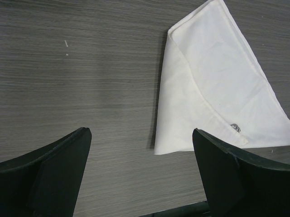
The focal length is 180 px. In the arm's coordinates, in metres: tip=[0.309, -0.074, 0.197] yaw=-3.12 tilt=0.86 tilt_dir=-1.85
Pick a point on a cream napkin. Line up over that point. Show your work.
Cream napkin: pixel (212, 81)
Where the gripper would land: (109, 113)
Gap right in the image ≈ 0.222 m
Gap up in the image ≈ 0.063 m
Image right, in the arm's axes = (cos(yaw), sin(yaw)) = (cos(-3.12), sin(-3.12)) = (-1.000, -0.022)
Image up, in the arm's axes = (-sin(yaw), cos(yaw)) = (0.022, -1.000)
Move = gap right · image right + gap up · image up = 0.222 · (-1.000, -0.022) + 0.063 · (0.022, -1.000) = (-0.221, -0.068) m
Target = tip + move = (0.309, -0.074) + (-0.221, -0.068) = (0.088, -0.142) m
Distance to move = √((-0.221)² + (-0.068)²) = 0.231 m
Lined up before the move (within 0.02 m)? 0.231 ≥ 0.02, so no
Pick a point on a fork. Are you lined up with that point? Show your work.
Fork: pixel (236, 128)
Where the gripper would land: (109, 113)
Gap right in the image ≈ 0.297 m
Gap up in the image ≈ -0.044 m
Image right, in the arm's axes = (cos(yaw), sin(yaw)) = (cos(-3.12), sin(-3.12)) = (-1.000, -0.022)
Image up, in the arm's axes = (-sin(yaw), cos(yaw)) = (0.022, -1.000)
Move = gap right · image right + gap up · image up = 0.297 · (-1.000, -0.022) + (-0.044) · (0.022, -1.000) = (-0.298, 0.037) m
Target = tip + move = (0.309, -0.074) + (-0.298, 0.037) = (0.011, -0.037) m
Distance to move = √((-0.298)² + 0.037²) = 0.300 m
Lined up (within 0.02 m)? 0.300 ≥ 0.02, so no
